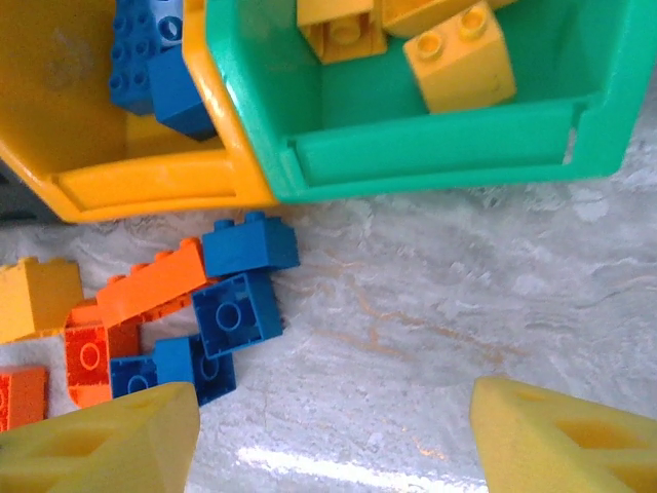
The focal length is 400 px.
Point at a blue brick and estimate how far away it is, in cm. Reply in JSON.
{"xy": [261, 243], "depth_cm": 16.6}
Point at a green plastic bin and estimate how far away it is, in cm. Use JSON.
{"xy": [336, 130], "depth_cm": 14.3}
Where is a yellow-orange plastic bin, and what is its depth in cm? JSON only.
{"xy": [72, 134], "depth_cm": 19.8}
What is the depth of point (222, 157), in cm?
15.9
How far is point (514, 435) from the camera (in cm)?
7.3
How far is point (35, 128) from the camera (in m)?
0.181
